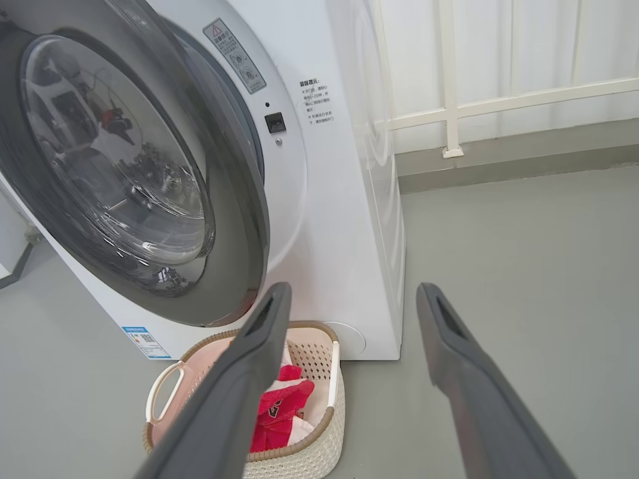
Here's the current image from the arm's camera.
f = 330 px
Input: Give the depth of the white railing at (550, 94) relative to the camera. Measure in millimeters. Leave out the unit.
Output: 1107
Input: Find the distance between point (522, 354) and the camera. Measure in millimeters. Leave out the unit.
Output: 549
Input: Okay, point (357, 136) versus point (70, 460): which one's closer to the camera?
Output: point (357, 136)
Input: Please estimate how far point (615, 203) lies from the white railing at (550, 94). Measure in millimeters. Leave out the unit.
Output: 483
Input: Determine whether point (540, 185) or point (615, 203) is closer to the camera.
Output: point (615, 203)
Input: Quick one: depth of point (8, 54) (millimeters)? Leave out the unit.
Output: 407
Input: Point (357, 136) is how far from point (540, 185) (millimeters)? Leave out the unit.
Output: 936
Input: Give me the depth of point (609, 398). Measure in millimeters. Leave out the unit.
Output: 442
